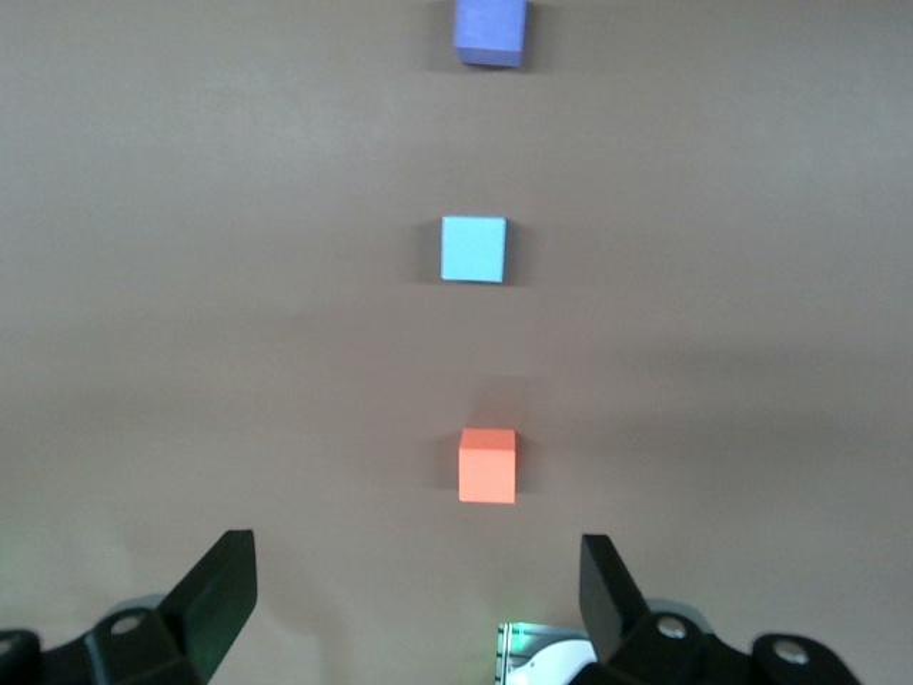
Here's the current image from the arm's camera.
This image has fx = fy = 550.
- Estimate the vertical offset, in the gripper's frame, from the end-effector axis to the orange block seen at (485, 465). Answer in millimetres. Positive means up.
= -123
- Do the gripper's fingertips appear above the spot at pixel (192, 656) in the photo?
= yes
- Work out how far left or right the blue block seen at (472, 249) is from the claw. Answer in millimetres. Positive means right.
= +27
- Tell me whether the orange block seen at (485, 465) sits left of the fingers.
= no
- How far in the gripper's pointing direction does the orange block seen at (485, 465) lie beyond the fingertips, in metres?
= 0.427
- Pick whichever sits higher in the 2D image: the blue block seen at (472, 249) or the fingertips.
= the blue block seen at (472, 249)
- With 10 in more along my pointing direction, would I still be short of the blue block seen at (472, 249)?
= yes
